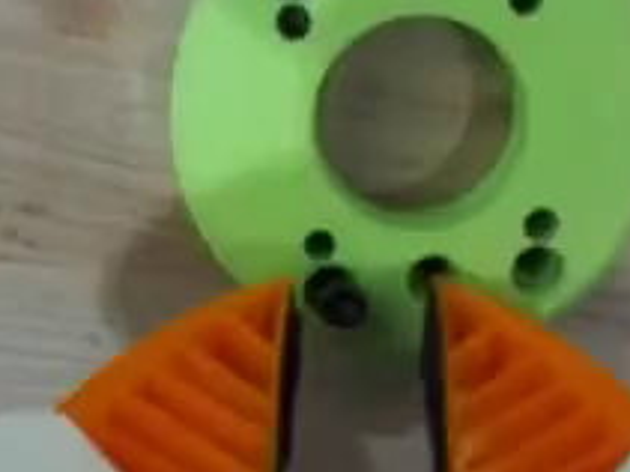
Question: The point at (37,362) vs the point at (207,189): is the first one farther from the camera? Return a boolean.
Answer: True

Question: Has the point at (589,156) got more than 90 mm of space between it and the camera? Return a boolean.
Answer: True

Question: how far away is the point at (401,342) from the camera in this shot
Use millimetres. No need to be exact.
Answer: Roughly 197 mm.

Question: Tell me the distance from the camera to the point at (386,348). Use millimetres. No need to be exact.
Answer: Roughly 197 mm.

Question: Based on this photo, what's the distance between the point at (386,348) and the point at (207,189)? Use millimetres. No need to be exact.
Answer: Roughly 43 mm.

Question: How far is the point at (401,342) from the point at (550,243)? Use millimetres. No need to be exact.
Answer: Roughly 32 mm.

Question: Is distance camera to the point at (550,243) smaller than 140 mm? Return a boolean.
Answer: False

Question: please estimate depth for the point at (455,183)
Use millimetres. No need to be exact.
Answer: Roughly 214 mm.

